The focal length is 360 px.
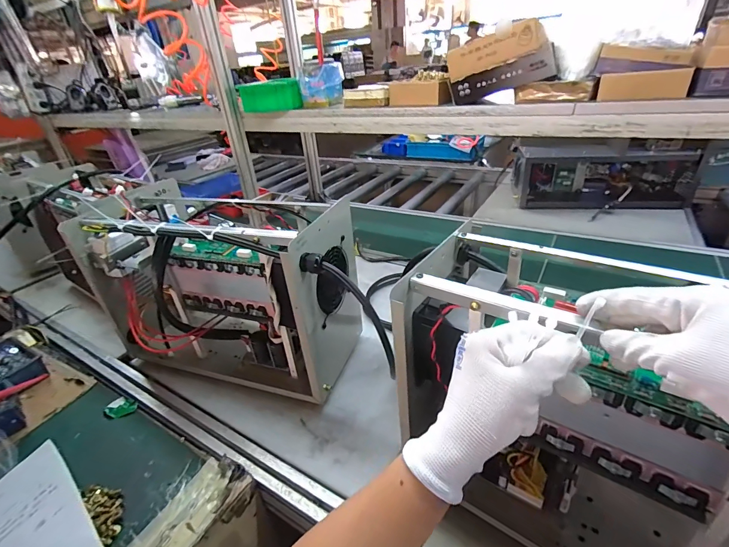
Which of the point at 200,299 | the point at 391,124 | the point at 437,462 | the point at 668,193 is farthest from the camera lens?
the point at 668,193

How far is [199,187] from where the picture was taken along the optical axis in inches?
68.27

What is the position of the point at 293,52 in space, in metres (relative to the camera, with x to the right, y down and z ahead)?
(-0.259, -0.807, 1.320)

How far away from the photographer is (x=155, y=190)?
796 mm

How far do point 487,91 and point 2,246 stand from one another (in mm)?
1494

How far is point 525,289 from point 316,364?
34.8 cm

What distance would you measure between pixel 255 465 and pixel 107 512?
0.192 m

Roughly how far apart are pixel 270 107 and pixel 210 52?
0.720 ft

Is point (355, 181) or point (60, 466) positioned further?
point (355, 181)

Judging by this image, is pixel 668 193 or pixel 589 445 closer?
pixel 589 445

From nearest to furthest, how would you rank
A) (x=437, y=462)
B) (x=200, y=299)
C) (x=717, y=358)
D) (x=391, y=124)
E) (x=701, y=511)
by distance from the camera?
1. (x=717, y=358)
2. (x=437, y=462)
3. (x=701, y=511)
4. (x=200, y=299)
5. (x=391, y=124)

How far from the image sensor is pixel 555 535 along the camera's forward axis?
16.42 inches

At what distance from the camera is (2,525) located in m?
0.474

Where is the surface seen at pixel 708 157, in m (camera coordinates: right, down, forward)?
(1.537, -0.517, 1.610)

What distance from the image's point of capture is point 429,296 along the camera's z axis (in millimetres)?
426

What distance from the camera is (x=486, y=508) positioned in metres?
0.450

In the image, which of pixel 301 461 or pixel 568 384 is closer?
pixel 568 384

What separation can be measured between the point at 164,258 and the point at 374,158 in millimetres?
1763

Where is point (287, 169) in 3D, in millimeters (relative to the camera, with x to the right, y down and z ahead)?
(-517, -698, 2426)

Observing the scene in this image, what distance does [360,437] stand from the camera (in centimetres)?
56.9

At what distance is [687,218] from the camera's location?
3.698 feet

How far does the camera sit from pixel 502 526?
43.7 cm

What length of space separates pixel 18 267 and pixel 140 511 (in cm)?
127.3
